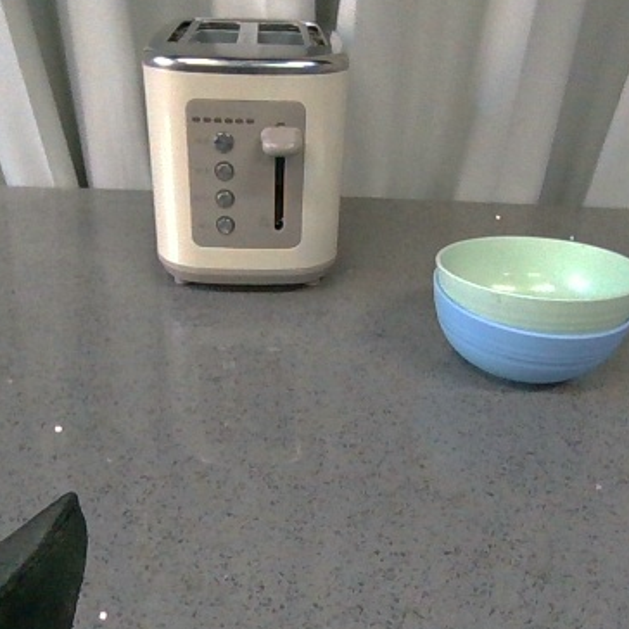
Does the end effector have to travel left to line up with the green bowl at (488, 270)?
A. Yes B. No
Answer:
B
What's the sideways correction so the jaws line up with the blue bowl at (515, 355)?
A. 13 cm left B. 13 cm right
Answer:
B
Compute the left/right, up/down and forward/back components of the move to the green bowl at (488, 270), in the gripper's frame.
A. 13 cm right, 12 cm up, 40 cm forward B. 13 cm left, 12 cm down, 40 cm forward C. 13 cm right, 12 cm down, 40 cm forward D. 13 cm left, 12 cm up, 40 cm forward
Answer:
C
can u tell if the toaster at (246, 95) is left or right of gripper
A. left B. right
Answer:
A
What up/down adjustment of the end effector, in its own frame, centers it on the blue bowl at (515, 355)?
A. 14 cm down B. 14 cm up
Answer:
A
